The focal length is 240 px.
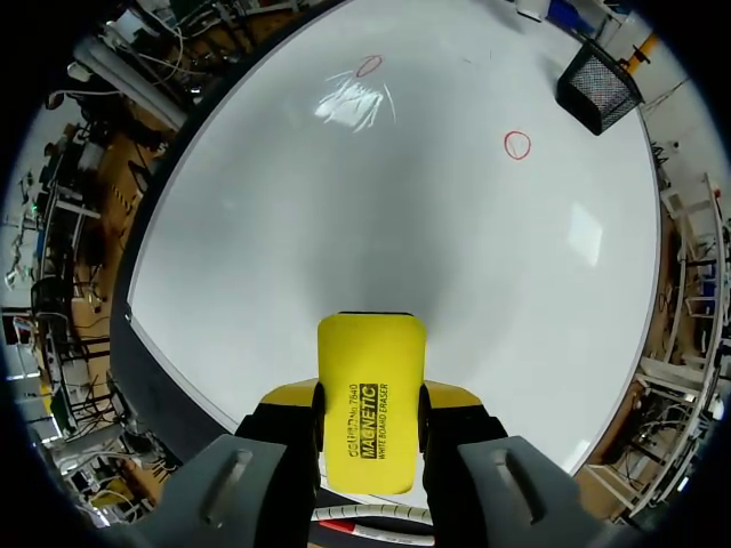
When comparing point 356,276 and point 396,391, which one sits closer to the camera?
point 396,391

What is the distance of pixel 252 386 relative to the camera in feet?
0.545

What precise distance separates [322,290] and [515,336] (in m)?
0.146

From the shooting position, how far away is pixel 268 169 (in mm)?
175

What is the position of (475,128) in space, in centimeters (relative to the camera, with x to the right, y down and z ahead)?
(8.9, -12.9, 16.3)

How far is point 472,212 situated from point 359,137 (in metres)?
0.106

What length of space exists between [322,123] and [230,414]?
27.2cm

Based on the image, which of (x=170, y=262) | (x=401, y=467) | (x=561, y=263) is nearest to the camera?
(x=401, y=467)

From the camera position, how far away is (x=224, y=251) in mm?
174

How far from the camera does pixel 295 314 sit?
16.6 cm

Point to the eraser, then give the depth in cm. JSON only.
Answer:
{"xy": [368, 394], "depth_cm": 9.0}

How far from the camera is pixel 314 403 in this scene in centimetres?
7.8

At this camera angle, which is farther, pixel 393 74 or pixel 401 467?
pixel 393 74

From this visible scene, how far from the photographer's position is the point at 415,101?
6.62 inches

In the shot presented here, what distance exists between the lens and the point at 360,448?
0.086 m

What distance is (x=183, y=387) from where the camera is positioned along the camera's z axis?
6.77 inches

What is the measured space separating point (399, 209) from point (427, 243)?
0.031 metres

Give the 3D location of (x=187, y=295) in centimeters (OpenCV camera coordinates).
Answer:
(-17.0, 1.5, 17.6)
